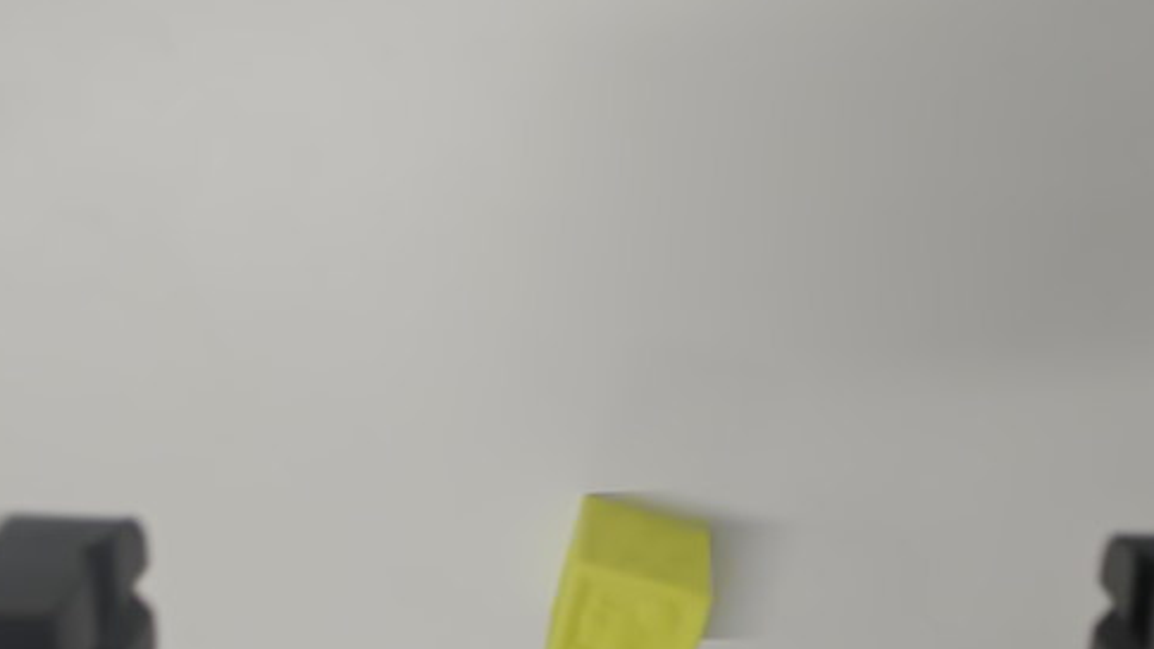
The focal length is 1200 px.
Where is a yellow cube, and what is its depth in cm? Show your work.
Pixel: (630, 607)
Opposite edges: (559, 585), (706, 623)
Size in pixels = √((706 - 559)² + (623 - 585)²) = 152 px
Actual size ≈ 5.8 cm
Distance from the camera = focal length × actual size / size in pixels = 1200 × 5.8 / 152 = 45.8 cm
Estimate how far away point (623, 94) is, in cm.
46.4
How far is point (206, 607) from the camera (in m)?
0.518
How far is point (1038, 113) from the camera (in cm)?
46.1
